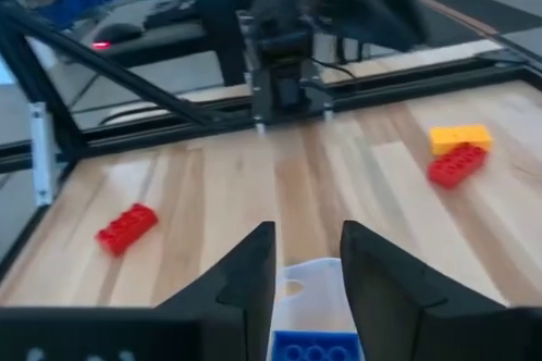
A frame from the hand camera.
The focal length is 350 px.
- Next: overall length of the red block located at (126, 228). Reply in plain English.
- I make the red block located at (126, 228) about 0.063 m.
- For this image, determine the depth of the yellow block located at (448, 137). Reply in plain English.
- Maybe 0.430 m.
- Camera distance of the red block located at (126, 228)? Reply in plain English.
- It's about 0.399 m away.
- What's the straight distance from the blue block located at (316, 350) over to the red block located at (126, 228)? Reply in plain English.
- It's about 0.257 m.
